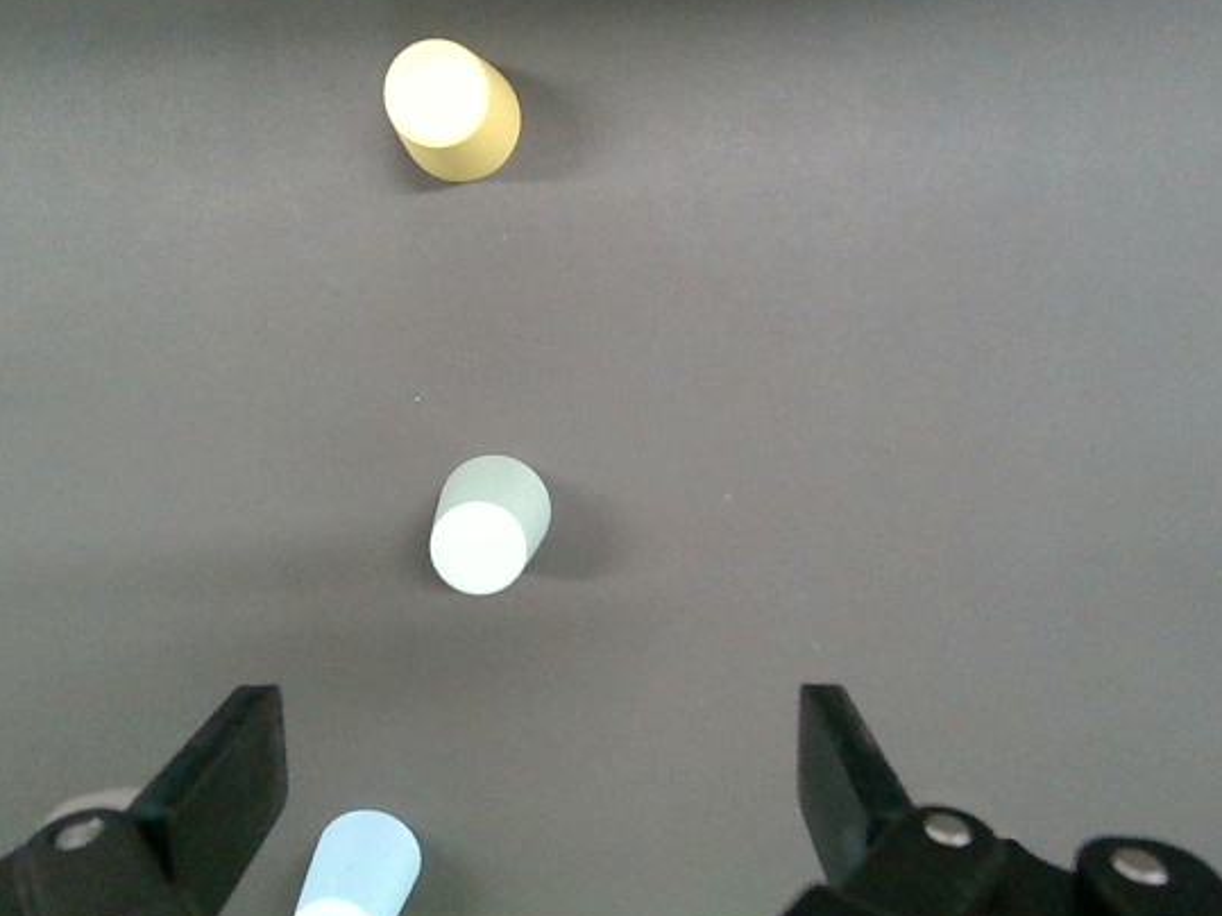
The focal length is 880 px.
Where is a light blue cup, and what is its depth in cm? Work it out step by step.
Pixel: (354, 880)
Edge pixels: (309, 869), (403, 903)
Apparent size = √((403 − 309)² + (903 − 869)²) = 100 px
Actual size ≈ 6.7 cm
Depth = focal length × actual size ÷ apparent size = 880 × 6.7 ÷ 100 = 59.0 cm
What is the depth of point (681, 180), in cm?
55.8
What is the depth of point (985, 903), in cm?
9.3
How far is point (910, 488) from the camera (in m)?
0.586
